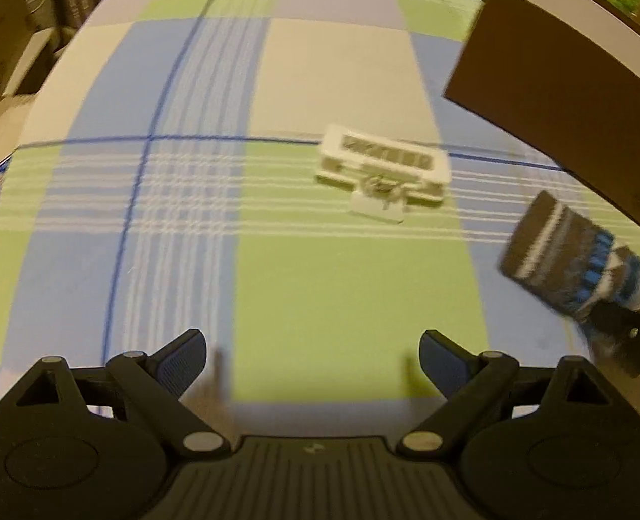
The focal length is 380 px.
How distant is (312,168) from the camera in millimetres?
245

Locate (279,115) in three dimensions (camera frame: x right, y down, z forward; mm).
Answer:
(-30, -106, 261)

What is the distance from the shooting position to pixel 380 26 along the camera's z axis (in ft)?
1.095

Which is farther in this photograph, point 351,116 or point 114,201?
point 351,116

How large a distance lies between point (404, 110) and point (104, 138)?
0.236 meters

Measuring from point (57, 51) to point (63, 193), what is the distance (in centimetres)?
136.3

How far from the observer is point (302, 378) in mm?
186

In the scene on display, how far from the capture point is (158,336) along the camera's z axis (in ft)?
0.605

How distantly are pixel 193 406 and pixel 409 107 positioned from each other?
0.874 feet

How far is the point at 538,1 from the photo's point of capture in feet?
1.091

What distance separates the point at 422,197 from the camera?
236 millimetres

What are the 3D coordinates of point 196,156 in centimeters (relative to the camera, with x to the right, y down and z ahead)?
(-8.4, -7.0, 23.8)

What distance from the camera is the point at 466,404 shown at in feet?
0.244

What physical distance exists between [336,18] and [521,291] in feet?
1.029

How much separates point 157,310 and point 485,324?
19.1cm

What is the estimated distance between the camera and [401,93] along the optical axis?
290 millimetres

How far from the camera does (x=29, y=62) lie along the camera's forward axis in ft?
2.364

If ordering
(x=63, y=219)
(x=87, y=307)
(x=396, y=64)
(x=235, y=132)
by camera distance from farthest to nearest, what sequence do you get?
(x=396, y=64) → (x=235, y=132) → (x=63, y=219) → (x=87, y=307)

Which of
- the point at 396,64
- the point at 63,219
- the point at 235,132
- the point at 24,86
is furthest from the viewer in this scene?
the point at 24,86

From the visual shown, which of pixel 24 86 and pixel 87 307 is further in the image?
pixel 24 86

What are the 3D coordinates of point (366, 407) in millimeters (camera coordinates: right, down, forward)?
(24, 77, 183)

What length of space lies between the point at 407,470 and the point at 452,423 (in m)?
0.018

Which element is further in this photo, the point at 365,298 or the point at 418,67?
the point at 418,67
